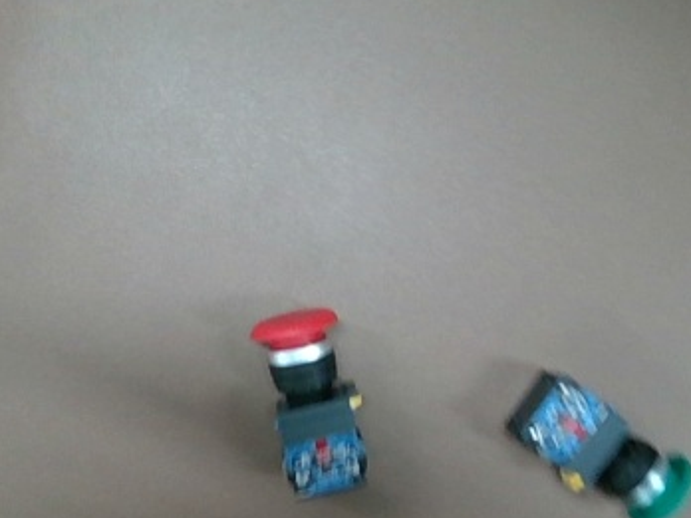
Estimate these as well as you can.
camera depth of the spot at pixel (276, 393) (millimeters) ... 351
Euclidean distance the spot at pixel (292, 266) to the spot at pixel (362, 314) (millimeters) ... 39
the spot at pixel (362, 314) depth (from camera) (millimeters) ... 354
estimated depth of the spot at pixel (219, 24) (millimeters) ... 347
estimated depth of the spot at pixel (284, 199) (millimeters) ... 350
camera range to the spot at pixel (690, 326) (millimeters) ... 365
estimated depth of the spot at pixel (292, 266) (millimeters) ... 351
